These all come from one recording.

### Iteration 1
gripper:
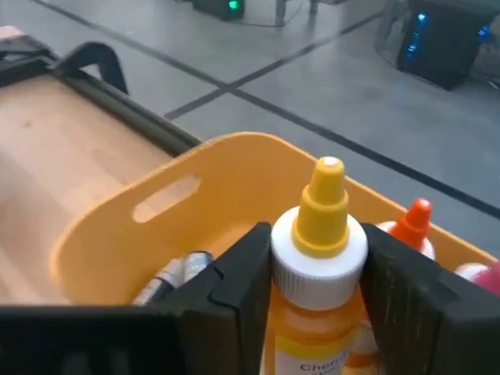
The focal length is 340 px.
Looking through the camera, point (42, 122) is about 0.375m away.
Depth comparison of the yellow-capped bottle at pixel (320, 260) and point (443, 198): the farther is point (443, 198).
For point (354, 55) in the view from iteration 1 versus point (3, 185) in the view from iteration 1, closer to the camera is point (3, 185) in the view from iteration 1.

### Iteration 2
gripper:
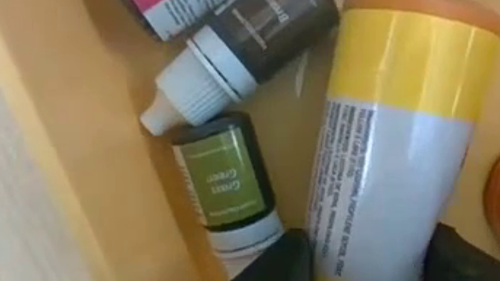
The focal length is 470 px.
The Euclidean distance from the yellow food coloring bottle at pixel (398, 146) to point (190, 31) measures 0.055m.

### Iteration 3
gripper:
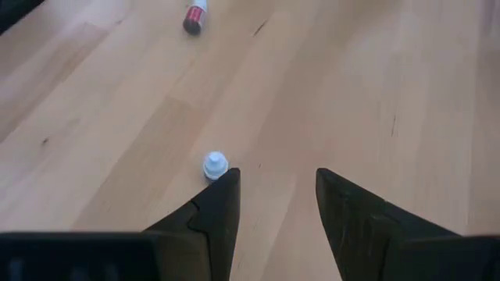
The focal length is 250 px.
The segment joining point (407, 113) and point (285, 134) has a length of 0.129m.

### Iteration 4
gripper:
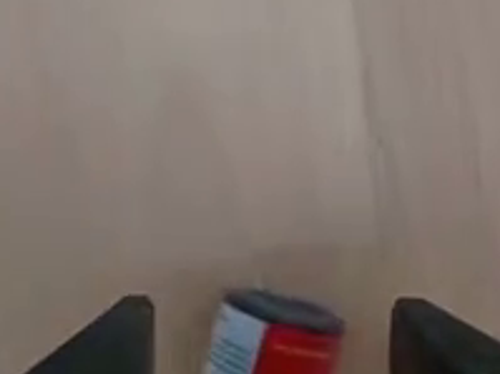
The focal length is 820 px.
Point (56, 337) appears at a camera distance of 0.126m.

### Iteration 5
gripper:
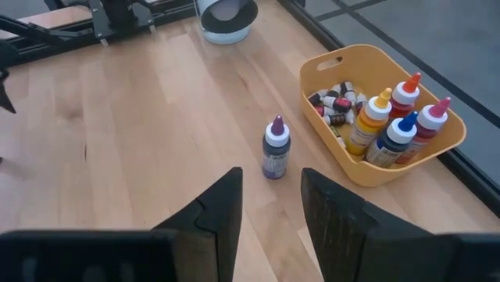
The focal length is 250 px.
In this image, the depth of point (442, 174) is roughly 0.358m.
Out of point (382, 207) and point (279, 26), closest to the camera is point (382, 207).

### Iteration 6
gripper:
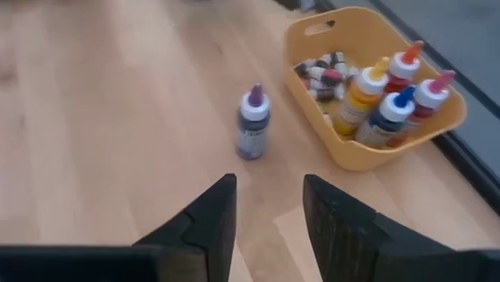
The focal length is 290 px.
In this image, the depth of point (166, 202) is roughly 0.327m.
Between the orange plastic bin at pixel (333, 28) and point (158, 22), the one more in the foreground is the orange plastic bin at pixel (333, 28).
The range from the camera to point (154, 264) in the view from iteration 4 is 0.128m.
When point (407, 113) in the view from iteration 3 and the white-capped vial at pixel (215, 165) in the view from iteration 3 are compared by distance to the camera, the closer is the white-capped vial at pixel (215, 165) in the view from iteration 3.
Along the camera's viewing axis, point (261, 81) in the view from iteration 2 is 0.103m out.
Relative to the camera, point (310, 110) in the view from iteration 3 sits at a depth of 0.246m.
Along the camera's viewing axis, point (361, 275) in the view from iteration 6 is 0.067m out.
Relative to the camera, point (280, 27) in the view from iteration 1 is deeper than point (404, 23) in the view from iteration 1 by 0.503m.
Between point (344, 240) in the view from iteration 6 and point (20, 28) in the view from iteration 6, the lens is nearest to point (344, 240) in the view from iteration 6.
